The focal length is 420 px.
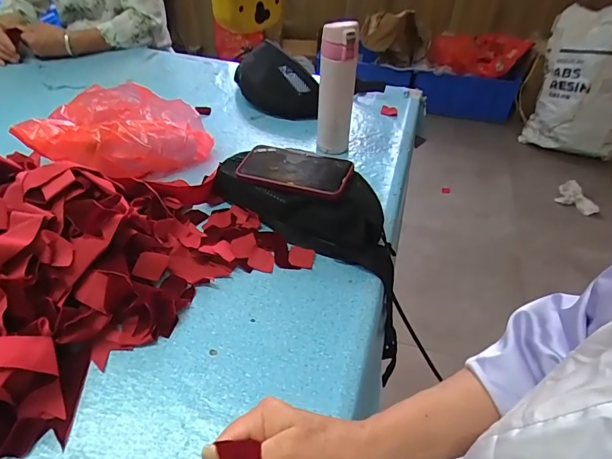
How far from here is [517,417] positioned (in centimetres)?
27.1

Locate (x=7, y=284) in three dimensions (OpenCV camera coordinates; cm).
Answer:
(-30.4, 5.6, 42.5)

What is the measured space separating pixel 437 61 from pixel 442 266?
1259 millimetres

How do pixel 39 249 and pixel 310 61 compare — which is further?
pixel 310 61

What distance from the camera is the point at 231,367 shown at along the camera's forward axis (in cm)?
46.2

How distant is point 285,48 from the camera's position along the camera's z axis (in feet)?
8.088

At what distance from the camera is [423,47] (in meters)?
2.216

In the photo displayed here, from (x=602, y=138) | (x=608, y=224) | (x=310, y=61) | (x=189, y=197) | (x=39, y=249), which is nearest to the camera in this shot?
(x=39, y=249)

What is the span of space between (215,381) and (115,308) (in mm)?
149

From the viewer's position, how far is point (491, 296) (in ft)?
4.789

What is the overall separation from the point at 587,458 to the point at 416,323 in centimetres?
124.2

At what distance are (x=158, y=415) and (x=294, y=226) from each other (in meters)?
0.293

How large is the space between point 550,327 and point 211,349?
0.345 meters

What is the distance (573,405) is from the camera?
24.4 cm

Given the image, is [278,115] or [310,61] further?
[310,61]

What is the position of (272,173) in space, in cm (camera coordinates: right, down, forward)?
(-4.9, -8.2, 61.6)

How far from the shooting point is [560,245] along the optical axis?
163.6 centimetres

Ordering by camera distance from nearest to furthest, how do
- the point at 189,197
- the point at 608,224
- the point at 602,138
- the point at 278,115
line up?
the point at 189,197 → the point at 278,115 → the point at 608,224 → the point at 602,138

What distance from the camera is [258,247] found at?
0.577 m

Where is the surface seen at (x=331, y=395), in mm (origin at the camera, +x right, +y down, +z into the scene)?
(27, 175, 441)

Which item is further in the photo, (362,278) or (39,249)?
(362,278)

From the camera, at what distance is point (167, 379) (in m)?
0.447

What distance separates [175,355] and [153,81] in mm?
734
